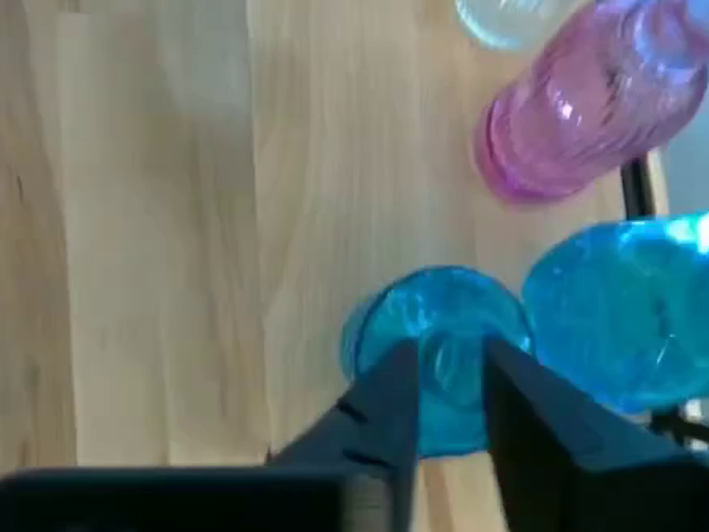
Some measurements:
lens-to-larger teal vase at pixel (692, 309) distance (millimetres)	155
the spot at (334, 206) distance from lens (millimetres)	256
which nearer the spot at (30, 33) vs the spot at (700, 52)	spot at (700, 52)
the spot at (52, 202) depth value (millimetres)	286
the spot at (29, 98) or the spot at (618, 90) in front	spot at (618, 90)
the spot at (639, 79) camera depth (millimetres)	161
